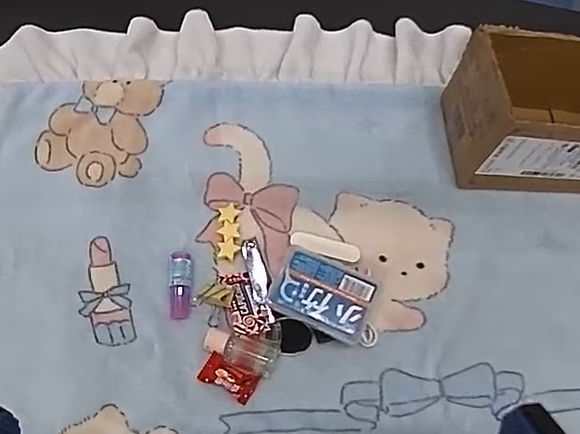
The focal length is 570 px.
If the purple tube swapped spots with whatever lies at the centre of the frame, would the centre item head left or right? Answer: left
If the robot turns its camera a little to the right, does the purple tube move toward the middle of the view? Answer: no
Suppose the robot wants the open cardboard box at pixel (557,109) to leave its view as fast as possible. Should it rotate the camera left or right? Answer: left
Which way should the wrist camera pan, left or right, to bring the open cardboard box at pixel (557,109) to the middle of the image? Answer: right
